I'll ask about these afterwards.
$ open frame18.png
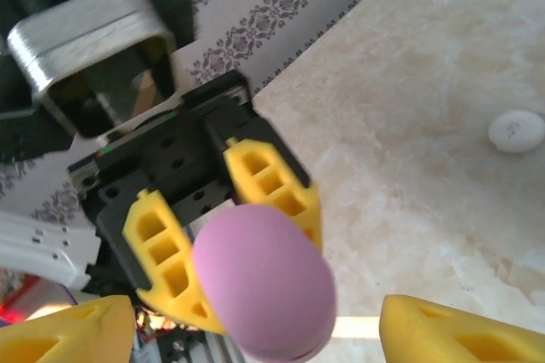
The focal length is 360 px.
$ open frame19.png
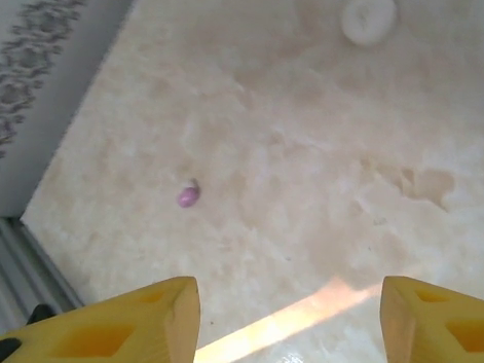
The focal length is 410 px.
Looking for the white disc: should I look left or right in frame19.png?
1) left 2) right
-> 2) right
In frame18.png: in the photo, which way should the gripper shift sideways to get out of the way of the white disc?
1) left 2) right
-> 1) left
